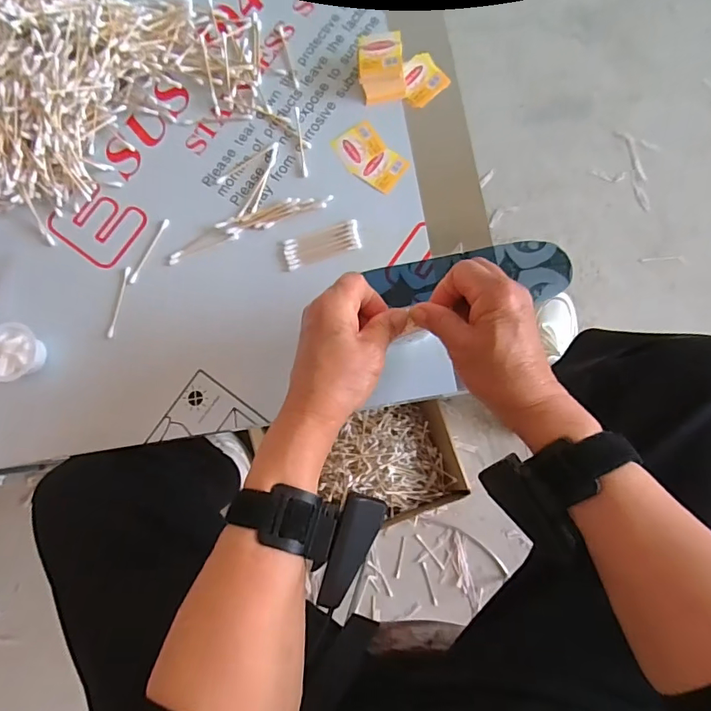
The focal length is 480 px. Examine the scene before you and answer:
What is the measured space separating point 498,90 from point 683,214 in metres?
0.421

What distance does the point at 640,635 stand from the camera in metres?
0.250

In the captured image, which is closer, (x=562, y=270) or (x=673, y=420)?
(x=673, y=420)

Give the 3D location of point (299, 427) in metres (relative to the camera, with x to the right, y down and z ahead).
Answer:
(-0.035, 0.045, 0.298)

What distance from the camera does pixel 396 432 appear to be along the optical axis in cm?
81.7

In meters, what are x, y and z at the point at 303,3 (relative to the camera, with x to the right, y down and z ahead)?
(-0.054, -0.366, 0.497)

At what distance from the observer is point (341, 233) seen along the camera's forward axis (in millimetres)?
448

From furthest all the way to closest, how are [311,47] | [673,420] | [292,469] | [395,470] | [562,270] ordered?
[395,470] → [311,47] → [562,270] → [673,420] → [292,469]

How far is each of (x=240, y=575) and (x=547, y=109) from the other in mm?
1009

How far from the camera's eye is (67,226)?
0.480m

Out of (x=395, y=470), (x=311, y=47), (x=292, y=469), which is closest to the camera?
(x=292, y=469)

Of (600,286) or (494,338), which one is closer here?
(494,338)

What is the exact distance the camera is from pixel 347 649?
0.380m

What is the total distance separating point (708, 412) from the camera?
0.362 metres

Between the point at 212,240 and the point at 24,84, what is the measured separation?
0.692ft

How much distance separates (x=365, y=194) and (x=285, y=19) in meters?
0.211

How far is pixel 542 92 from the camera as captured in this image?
0.943 m

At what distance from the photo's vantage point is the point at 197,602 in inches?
10.37

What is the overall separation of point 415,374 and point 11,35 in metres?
0.484

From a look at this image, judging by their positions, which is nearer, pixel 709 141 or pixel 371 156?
pixel 371 156

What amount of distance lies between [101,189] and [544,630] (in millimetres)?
555

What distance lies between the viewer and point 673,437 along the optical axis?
1.197ft

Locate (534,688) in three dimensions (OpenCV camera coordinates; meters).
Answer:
(0.126, 0.234, 0.336)
